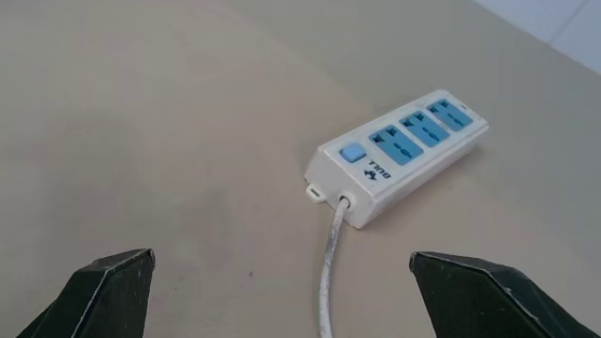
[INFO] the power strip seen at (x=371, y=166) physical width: 2 inches
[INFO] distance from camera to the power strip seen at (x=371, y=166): 11 inches
